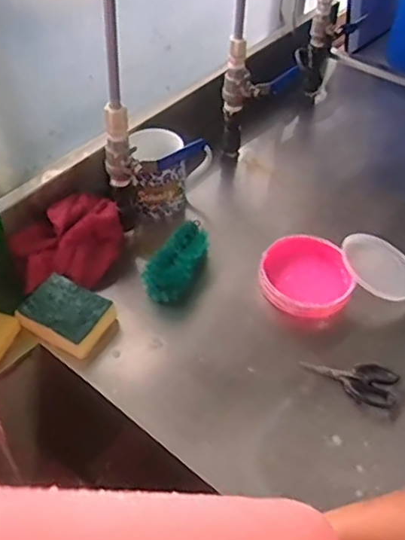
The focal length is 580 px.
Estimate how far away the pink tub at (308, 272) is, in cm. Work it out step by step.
Endpoints: (259, 282), (356, 282)
True size ~ 12.9 cm
Size in pixels = 356 - 259 = 97 px
Distance = focal length * true size / size in pixels = 580 * 12.9 / 97 = 77.1 cm
